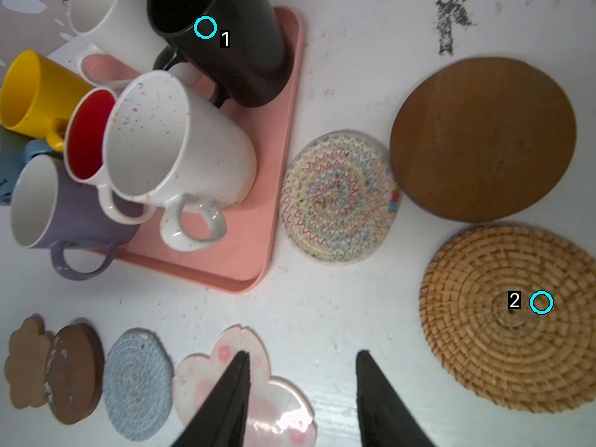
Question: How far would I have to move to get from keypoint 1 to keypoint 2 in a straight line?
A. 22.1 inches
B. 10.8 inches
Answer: B. 10.8 inches

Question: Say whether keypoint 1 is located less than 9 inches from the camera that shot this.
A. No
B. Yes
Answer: B. Yes

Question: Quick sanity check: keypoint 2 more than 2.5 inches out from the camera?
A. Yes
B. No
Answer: A. Yes

